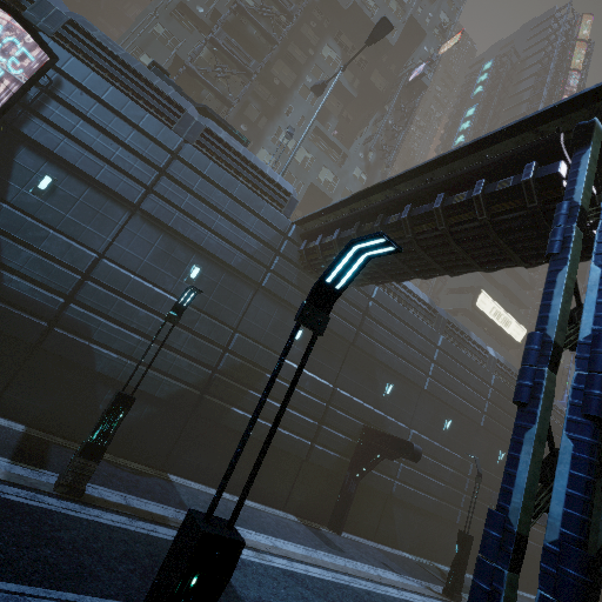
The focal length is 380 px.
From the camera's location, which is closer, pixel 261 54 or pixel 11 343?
pixel 11 343

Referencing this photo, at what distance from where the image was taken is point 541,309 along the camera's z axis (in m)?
6.73

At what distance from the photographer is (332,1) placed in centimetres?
3684

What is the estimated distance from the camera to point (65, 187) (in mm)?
13924

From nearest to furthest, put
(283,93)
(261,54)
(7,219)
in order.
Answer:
(7,219) → (261,54) → (283,93)

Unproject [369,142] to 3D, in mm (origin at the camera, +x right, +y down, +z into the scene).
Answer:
(7608, -17458, 39870)

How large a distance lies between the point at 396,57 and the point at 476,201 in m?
42.9

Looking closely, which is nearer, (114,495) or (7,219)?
(114,495)

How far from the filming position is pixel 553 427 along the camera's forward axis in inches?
1154

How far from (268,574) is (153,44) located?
3489 cm

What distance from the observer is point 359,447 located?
19422mm

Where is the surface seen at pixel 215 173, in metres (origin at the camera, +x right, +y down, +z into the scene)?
(-3.73, -5.68, 16.48)

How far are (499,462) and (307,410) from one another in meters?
16.4

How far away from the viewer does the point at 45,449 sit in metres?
11.9

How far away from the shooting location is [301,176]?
35375 millimetres

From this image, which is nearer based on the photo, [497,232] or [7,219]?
[497,232]

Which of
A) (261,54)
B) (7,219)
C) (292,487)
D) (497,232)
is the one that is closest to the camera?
(497,232)

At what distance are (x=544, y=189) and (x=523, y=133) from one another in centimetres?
172

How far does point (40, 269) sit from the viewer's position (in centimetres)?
1336

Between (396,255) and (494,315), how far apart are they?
37.4 metres

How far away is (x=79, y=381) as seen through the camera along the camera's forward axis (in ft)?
46.1

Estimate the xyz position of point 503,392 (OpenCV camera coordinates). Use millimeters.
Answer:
(14350, 6356, 26303)

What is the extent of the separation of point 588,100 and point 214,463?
17175mm
